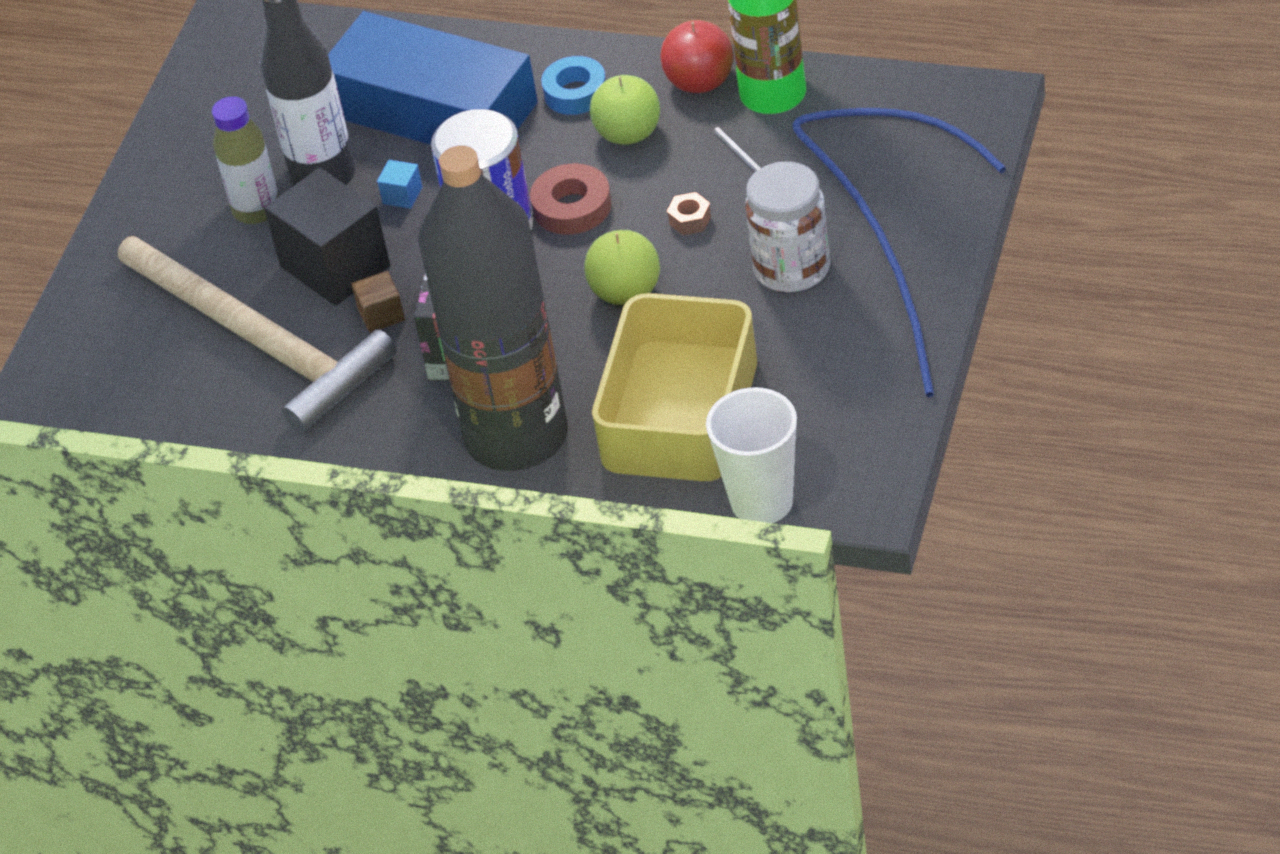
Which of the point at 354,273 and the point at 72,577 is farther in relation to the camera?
the point at 354,273

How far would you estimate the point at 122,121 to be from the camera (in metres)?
4.416

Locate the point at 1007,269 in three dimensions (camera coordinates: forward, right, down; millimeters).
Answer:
(4054, 438, -188)

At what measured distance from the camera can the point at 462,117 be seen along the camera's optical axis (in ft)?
9.598

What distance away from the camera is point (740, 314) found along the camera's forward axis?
281.8cm

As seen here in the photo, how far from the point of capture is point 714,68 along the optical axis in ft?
9.968

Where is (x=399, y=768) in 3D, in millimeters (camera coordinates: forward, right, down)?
(2659, -188, 267)

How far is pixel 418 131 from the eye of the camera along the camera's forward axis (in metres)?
3.064

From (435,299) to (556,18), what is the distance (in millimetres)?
1837

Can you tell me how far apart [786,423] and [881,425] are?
0.121m

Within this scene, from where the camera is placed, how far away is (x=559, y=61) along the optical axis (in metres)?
3.098

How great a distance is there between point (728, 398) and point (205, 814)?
555 mm

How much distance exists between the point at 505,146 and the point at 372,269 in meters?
0.167

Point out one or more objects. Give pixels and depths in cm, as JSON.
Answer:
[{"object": "nut", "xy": [686, 207], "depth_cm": 296.8}, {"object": "bottle", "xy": [491, 318], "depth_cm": 266.0}]

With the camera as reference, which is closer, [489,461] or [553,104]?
[489,461]

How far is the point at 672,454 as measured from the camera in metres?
2.744

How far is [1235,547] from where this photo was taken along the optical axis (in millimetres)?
3729

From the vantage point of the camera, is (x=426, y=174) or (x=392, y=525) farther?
(x=426, y=174)
